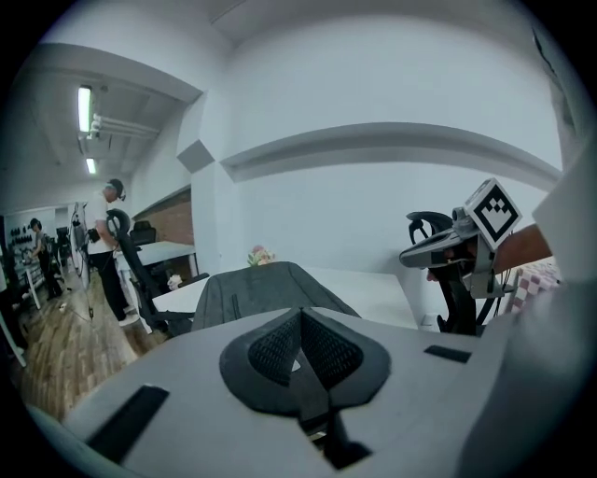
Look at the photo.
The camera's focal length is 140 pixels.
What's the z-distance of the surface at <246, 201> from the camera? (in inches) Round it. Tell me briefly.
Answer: It's about 41 inches away.
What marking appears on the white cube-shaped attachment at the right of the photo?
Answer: It bears a black-and-white square marker with a blocky, pixelated pattern.
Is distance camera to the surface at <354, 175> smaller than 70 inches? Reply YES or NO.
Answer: YES.
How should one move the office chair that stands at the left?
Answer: Roll it gently by its backrest
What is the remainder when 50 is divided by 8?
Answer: The remainder is 2, since 8 multiplied by 6 is 48.
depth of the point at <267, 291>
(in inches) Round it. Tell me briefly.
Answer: Around 14 inches.
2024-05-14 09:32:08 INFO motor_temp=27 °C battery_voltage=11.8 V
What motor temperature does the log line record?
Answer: The log line records a motor temperature of 27 °C.
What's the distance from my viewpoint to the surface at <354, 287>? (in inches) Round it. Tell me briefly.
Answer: The depth is 19 inches.
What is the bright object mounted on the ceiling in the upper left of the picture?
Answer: A light fixture
